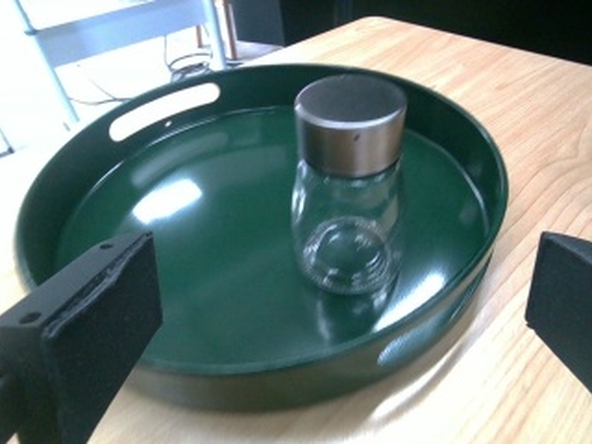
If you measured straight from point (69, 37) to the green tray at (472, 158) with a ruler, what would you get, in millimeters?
My estimate is 1780 mm.

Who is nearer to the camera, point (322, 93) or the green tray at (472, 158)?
Point (322, 93) is closer to the camera.

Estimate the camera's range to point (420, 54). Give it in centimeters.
It's 49.4 cm away.

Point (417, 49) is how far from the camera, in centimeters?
About 50.8 cm from the camera.

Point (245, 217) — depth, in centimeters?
Looks like 29.2 cm.

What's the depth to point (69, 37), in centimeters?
Close to 158.2 cm.

